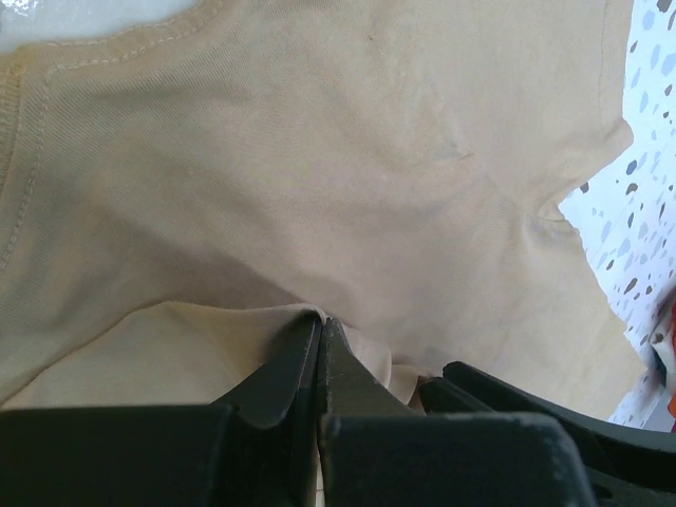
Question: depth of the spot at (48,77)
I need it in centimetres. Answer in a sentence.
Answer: The distance between the camera and the spot at (48,77) comes out to 10.7cm.

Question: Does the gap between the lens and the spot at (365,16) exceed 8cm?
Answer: Yes.

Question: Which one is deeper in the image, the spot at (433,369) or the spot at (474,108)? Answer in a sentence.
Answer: Seen from the camera, of the spot at (474,108) and the spot at (433,369) the further one is the spot at (433,369).

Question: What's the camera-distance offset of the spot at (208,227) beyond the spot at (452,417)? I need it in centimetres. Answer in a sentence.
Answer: The extra depth of the spot at (208,227) over the spot at (452,417) is 11.4cm.

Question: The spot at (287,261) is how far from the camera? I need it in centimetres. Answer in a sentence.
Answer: The spot at (287,261) sits 17.1cm from the camera.

